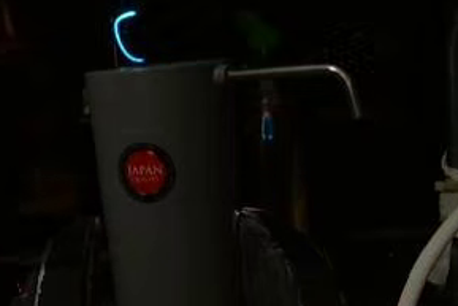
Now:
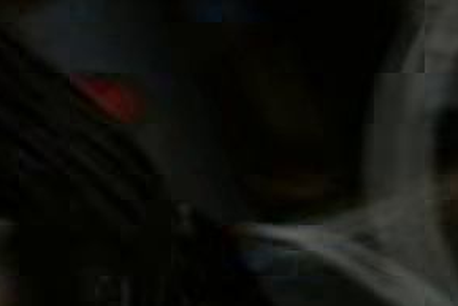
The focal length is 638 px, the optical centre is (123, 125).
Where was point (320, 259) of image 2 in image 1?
out of view
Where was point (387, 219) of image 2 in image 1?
out of view
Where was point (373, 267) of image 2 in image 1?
out of view
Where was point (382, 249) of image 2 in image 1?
out of view
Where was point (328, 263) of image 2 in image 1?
out of view
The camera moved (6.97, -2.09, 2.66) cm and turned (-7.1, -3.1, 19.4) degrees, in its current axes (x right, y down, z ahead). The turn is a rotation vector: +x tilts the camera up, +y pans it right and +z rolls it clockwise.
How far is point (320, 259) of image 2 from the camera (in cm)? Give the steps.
In image 1: out of view, so can't triangulate
Depth ≈ 47.7 cm
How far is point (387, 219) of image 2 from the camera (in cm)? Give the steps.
In image 1: out of view, so can't triangulate
Depth ≈ 46.3 cm
